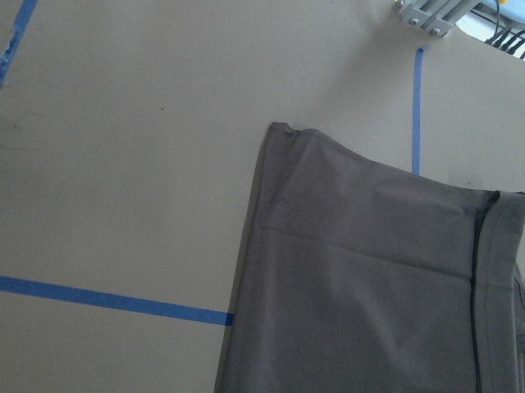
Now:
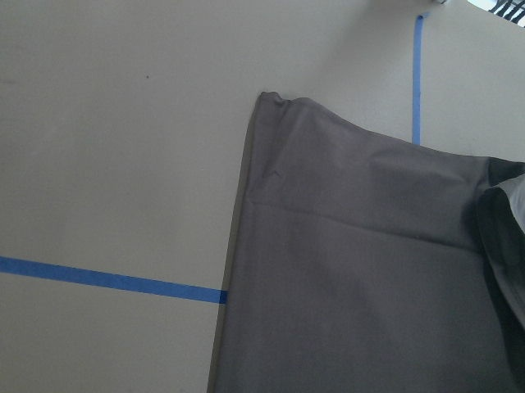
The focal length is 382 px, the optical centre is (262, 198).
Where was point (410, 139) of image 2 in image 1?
[410, 168]
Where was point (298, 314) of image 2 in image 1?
[300, 337]
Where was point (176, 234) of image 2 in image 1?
[187, 257]
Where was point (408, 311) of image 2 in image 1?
[406, 337]
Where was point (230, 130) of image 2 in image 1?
[241, 158]
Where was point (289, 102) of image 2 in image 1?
[298, 132]
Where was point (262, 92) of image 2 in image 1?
[273, 123]
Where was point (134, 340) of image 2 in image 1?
[144, 358]
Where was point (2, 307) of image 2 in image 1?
[22, 324]
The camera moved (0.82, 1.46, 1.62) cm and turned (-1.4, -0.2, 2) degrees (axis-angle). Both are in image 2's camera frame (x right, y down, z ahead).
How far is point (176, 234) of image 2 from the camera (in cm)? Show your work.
In image 1: (187, 257)
Lens distortion: small
Without the rotation = (187, 257) rotated by (1.4, 0.2, -2) degrees = (191, 250)
Shift in y = 250 - 234 = 16 px
Pixels from centre = 250 - 198 = 52 px
Depth = (focal length * move down - pixels from centre * move ahead) / shift = (382 * 1.46 - 52 * 1.62) / 16 = (557.72 - 84.24) / 16 = 473.48 / 16 = 29.6 cm
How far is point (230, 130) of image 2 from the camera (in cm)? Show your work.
In image 1: (241, 158)
Lens distortion: small
Without the rotation = (241, 158) rotated by (1.4, 0.2, -2) degrees = (241, 149)
Shift in y = 149 - 130 = 19 px
Pixels from centre = 149 - 198 = -49 px
Depth = (focal length * move down - pixels from centre * move ahead) / shift = (382 * 1.46 - (-49) * 1.62) / 19 = (557.72 - (-79.38)) / 19 = 637.1 / 19 = 33.5 cm
